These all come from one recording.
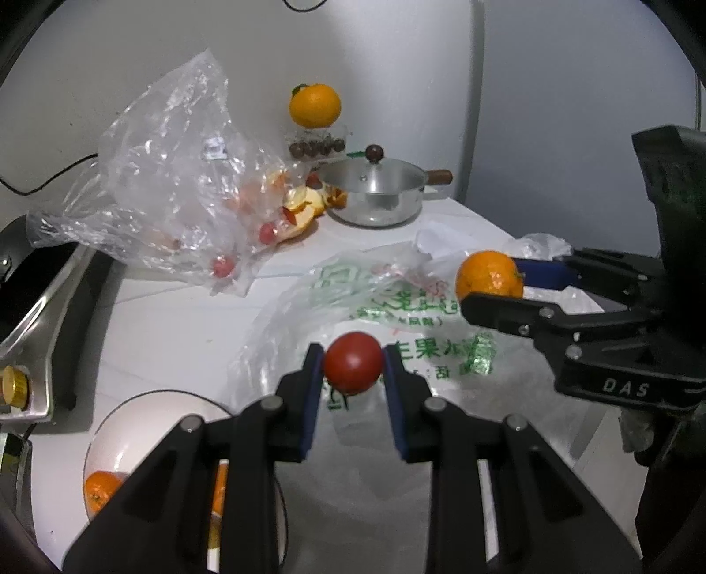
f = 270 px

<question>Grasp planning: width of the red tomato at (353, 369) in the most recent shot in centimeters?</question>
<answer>approx. 3 centimetres</answer>
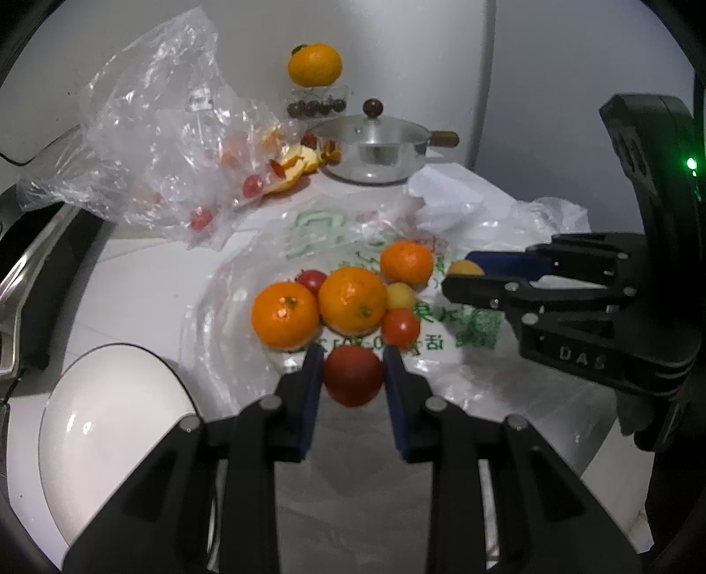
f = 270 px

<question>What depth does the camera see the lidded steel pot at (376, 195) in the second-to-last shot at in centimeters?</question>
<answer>approx. 34 centimetres</answer>
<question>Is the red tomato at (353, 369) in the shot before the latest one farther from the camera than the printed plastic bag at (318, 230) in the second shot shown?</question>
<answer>no</answer>
